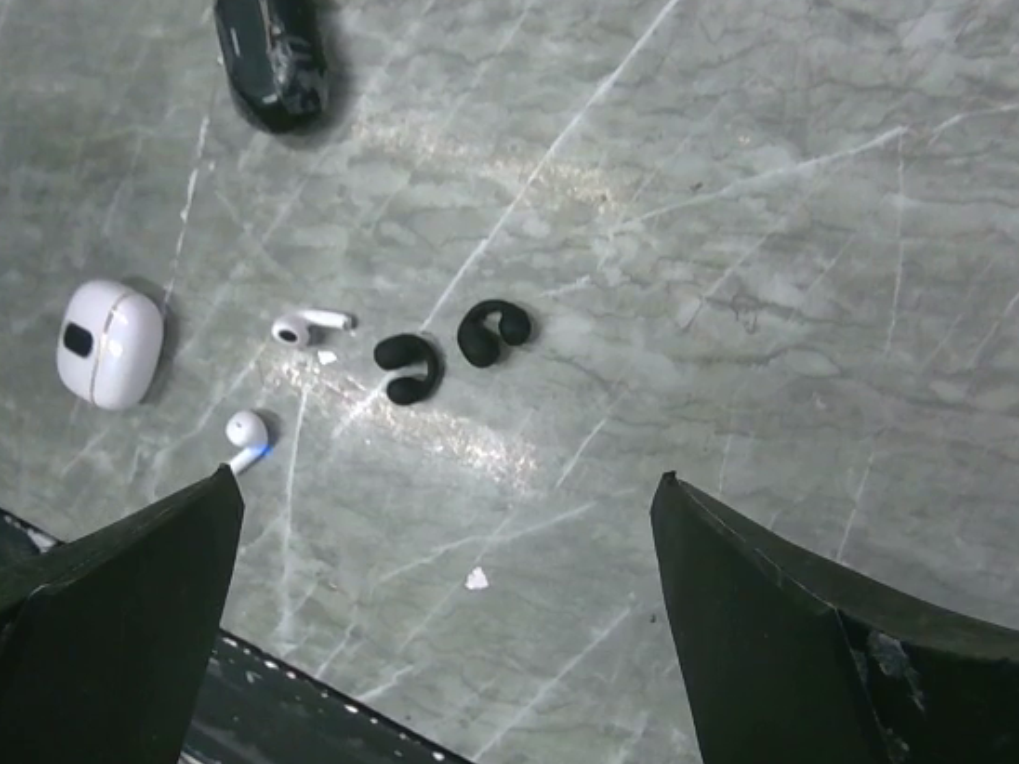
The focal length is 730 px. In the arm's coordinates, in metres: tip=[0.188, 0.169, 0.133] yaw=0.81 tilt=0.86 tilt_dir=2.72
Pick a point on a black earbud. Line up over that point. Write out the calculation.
Black earbud: pixel (404, 350)
Where the gripper would land: (582, 430)
Offset right in the picture ≈ -0.066 m
Offset up in the picture ≈ 0.028 m
Picture right, in the arm's axes = (cos(yaw), sin(yaw)) = (cos(0.81), sin(0.81)) = (0.689, 0.724)
Picture up, in the arm's axes = (-sin(yaw), cos(yaw)) = (-0.724, 0.689)
Move = offset right × picture right + offset up × picture up = -0.066 × (0.689, 0.724) + 0.028 × (-0.724, 0.689) = (-0.066, -0.028) m
New position = tip + move = (0.188, 0.169) + (-0.066, -0.028) = (0.122, 0.141) m
Length of the move = √((-0.066)² + (-0.028)²) = 0.072 m
Lined up before the move (within 0.02 m)? 0.072 ≥ 0.02, so no
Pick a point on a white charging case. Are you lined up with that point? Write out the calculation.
White charging case: pixel (110, 333)
Where the gripper would land: (582, 430)
Offset right in the picture ≈ -0.194 m
Offset up in the picture ≈ 0.035 m
Picture right, in the arm's axes = (cos(yaw), sin(yaw)) = (cos(0.81), sin(0.81)) = (0.689, 0.724)
Picture up, in the arm's axes = (-sin(yaw), cos(yaw)) = (-0.724, 0.689)
Move = offset right × picture right + offset up × picture up = -0.194 × (0.689, 0.724) + 0.035 × (-0.724, 0.689) = (-0.159, -0.116) m
New position = tip + move = (0.188, 0.169) + (-0.159, -0.116) = (0.029, 0.053) m
Length of the move = √((-0.159)² + (-0.116)²) = 0.197 m
Lined up (within 0.02 m)? 0.197 ≥ 0.02, so no
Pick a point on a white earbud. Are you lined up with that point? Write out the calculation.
White earbud: pixel (246, 430)
Where the gripper would land: (582, 430)
Offset right in the picture ≈ -0.137 m
Offset up in the picture ≈ -0.004 m
Picture right, in the arm's axes = (cos(yaw), sin(yaw)) = (cos(0.81), sin(0.81)) = (0.689, 0.724)
Picture up, in the arm's axes = (-sin(yaw), cos(yaw)) = (-0.724, 0.689)
Move = offset right × picture right + offset up × picture up = -0.137 × (0.689, 0.724) + (-0.004) × (-0.724, 0.689) = (-0.091, -0.102) m
New position = tip + move = (0.188, 0.169) + (-0.091, -0.102) = (0.097, 0.067) m
Length of the move = √((-0.091)² + (-0.102)²) = 0.137 m
Lined up (within 0.02 m)? 0.137 ≥ 0.02, so no
